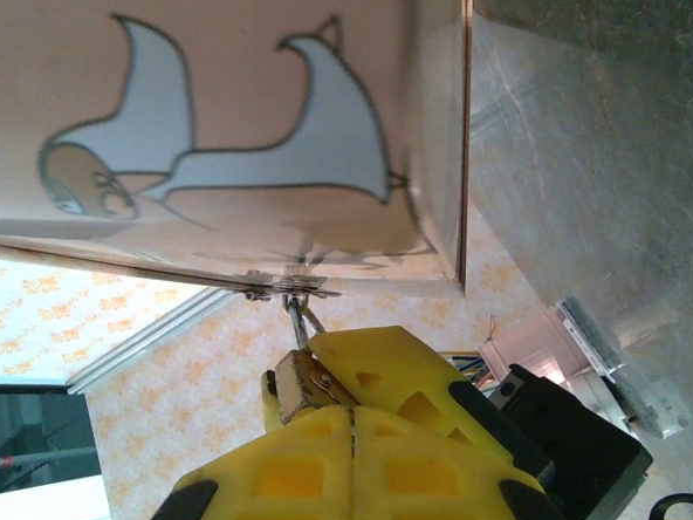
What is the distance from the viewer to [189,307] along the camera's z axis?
95.6 cm

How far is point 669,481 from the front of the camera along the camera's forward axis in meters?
0.56

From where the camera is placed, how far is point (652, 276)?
0.25 meters

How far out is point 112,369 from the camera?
1.02 metres

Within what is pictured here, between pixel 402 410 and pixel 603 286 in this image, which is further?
pixel 603 286

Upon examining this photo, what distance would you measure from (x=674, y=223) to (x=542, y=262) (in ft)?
1.07

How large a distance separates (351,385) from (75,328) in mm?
926

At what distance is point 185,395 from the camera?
0.94m

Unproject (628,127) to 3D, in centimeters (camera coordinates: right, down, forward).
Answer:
(11.8, -5.6, 18.8)

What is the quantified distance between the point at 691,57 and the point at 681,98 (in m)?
0.02

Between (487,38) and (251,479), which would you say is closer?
(251,479)

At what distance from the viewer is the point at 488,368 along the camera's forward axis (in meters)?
0.59

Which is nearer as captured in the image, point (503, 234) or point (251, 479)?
point (251, 479)

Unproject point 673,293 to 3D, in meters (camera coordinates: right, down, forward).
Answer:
(0.174, 0.018, 0.238)

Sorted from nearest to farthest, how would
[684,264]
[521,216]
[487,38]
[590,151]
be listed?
[684,264], [590,151], [487,38], [521,216]

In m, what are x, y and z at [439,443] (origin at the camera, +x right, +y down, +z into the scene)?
(0.015, 0.030, 0.074)

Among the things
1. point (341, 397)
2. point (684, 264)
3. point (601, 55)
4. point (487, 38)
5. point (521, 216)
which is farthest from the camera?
point (521, 216)

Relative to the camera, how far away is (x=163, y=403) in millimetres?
953

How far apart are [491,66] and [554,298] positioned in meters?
0.36

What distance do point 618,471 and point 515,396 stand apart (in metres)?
0.04

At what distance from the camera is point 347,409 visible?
88 mm

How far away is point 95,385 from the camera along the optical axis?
40.47 inches

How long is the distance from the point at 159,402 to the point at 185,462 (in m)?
0.14
